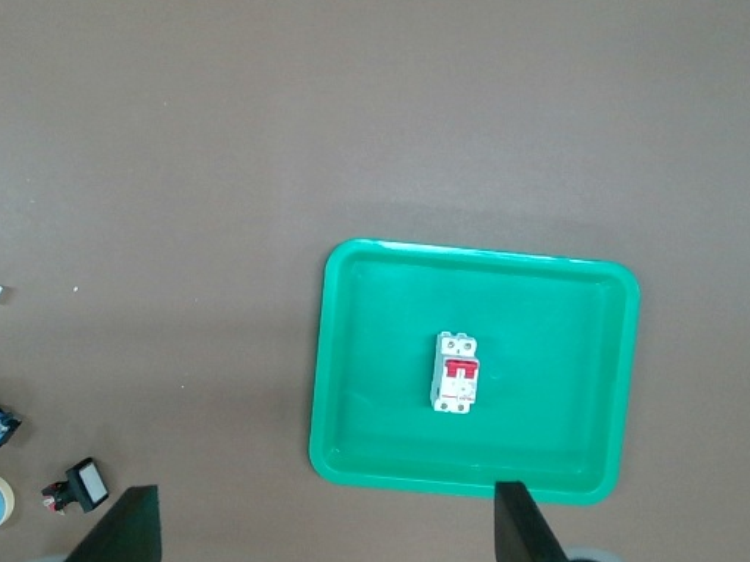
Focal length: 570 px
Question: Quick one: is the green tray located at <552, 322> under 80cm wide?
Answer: Yes

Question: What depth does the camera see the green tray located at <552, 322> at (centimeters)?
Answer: 62.1cm

